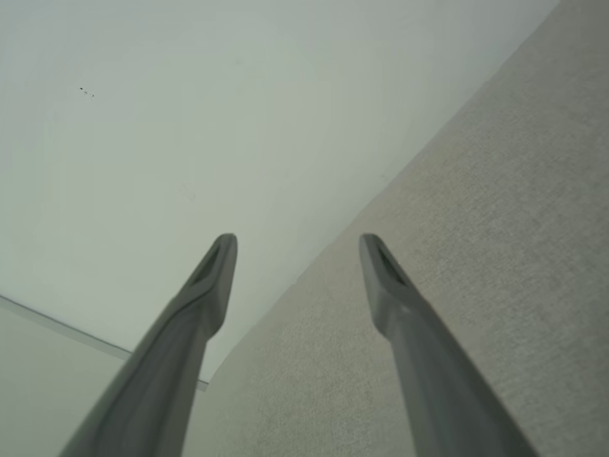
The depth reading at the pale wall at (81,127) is 61.6 centimetres.
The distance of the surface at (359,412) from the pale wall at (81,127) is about 72.0 centimetres.
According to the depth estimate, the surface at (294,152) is 60.5 centimetres from the camera.
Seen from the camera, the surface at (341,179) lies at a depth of 62.9 centimetres.
